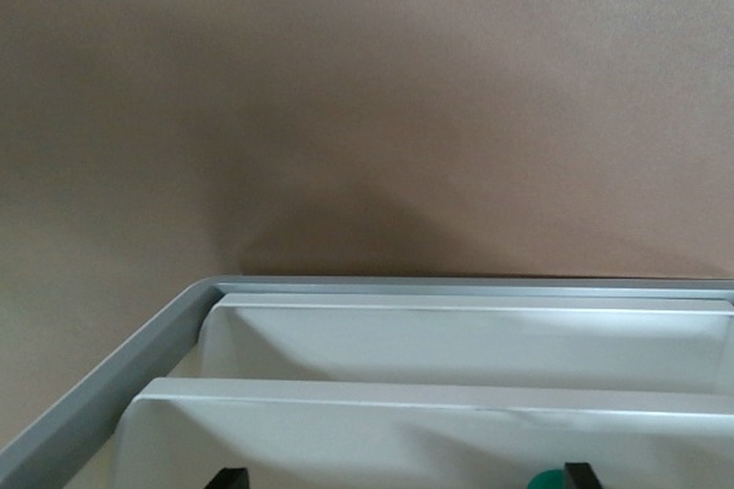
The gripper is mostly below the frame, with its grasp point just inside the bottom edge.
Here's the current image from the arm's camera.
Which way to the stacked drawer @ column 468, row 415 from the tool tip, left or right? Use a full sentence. To line up with the stacked drawer @ column 468, row 415, the gripper must shift right.
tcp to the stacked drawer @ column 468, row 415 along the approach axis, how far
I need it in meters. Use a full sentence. Along the tool axis, the stacked drawer @ column 468, row 415 sits beyond the tool tip by 0.026 m.
